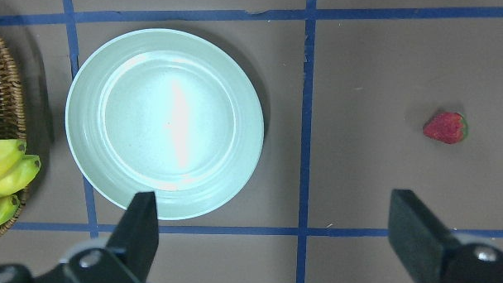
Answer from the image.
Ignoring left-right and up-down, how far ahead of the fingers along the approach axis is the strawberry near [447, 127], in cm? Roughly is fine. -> About 22 centimetres
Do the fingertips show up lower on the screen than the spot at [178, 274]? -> No
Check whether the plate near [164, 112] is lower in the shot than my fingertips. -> No
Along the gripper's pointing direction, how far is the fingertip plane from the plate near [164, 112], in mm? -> About 242 millimetres
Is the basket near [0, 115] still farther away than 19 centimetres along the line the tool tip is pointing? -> Yes
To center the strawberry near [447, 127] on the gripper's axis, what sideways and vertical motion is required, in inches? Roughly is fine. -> Right: 7 inches, then down: 1 inch
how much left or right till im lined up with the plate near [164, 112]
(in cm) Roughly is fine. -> Left: 10 centimetres
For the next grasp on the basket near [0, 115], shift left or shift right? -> Left
